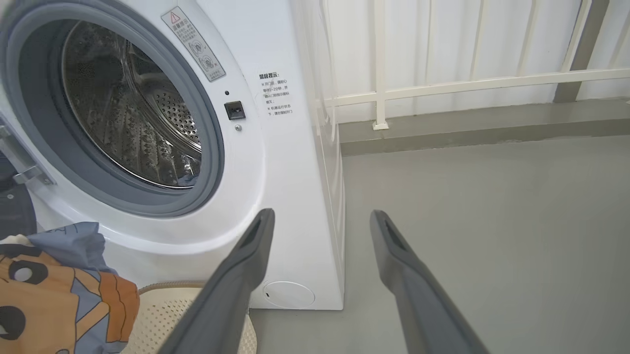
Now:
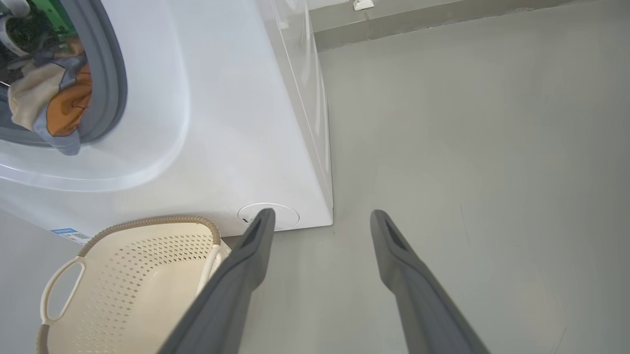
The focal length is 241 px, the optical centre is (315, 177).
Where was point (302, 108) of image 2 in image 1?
[331, 212]
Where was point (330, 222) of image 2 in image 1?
[340, 307]
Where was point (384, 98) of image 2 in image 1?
[394, 202]
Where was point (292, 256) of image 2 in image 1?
[302, 337]
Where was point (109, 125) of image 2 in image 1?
[196, 205]
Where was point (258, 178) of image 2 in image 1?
[289, 259]
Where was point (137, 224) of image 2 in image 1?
[177, 284]
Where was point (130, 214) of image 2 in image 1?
[175, 274]
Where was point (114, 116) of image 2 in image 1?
[202, 200]
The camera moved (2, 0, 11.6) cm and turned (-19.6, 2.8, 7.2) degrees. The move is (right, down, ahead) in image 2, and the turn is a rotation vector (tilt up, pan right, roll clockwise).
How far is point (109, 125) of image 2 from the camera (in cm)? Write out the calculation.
Same point in image 1: (196, 205)
Lens distortion: too large to triangulate
Estimated depth ~ 27.2 cm
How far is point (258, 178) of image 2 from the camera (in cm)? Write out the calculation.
Same point in image 1: (289, 259)
Lens distortion: small
Corrected for the turn = (289, 259) rotated by (19.6, -2.8, -7.2) degrees = (284, 177)
Shift in x = 284 - 258 = 26 px
Pixels from centre = 284 - 315 = -31 px
Depth = (focal length * move right - pixels from centre * move ahead) / shift = (241 * 2 - (-31) * 11.6) / 26 = (482 - (-359.6)) / 26 = 841.6 / 26 = 32.4 cm
